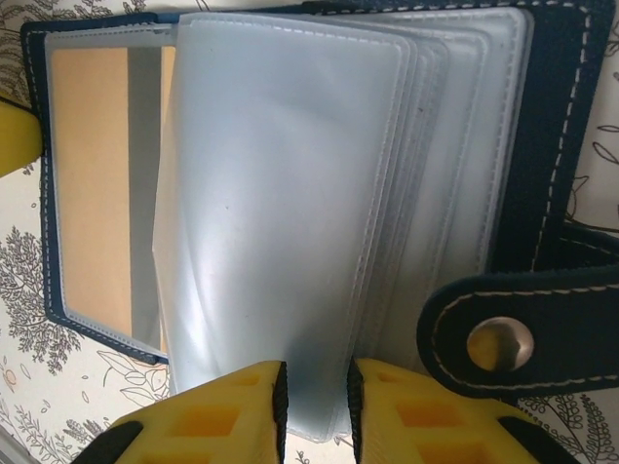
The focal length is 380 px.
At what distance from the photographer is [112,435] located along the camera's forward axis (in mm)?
60

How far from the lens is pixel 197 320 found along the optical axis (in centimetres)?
10.3

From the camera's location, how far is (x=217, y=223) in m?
0.094

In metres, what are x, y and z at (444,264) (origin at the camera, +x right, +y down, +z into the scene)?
(0.029, 0.007, 0.082)

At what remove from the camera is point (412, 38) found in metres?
0.076

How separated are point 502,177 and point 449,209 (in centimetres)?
1.2

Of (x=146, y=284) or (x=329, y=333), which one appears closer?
(x=329, y=333)

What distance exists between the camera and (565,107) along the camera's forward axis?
0.229 feet

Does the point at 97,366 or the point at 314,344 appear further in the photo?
the point at 97,366

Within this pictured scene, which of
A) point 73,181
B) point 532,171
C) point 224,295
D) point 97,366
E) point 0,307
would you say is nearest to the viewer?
point 532,171

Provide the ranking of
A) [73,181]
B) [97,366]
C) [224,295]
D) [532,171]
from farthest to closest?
[97,366], [73,181], [224,295], [532,171]

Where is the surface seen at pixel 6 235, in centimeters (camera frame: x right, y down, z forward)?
(-12.7, 0.1, 15.9)

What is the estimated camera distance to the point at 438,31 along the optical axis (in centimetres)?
7.6

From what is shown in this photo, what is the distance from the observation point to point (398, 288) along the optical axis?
0.085m

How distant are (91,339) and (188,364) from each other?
6.3 centimetres

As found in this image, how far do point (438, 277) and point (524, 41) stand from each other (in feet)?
0.160

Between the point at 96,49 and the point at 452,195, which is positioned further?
the point at 96,49

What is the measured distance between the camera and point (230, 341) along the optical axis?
0.099 meters

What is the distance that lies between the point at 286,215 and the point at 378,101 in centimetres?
3.2

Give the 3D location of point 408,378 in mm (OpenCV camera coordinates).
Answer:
(20, 30, 77)

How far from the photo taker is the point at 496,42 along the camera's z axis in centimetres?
7.2

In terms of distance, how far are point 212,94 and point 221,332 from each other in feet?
0.195

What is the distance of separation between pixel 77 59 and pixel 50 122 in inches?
1.01
